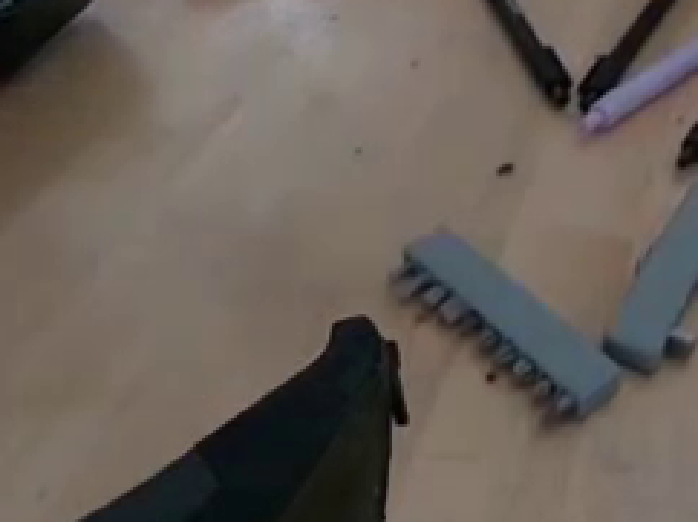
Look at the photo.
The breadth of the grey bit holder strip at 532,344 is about one inch.
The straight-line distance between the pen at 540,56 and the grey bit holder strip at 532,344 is six inches.
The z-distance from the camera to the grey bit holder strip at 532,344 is eleven inches.
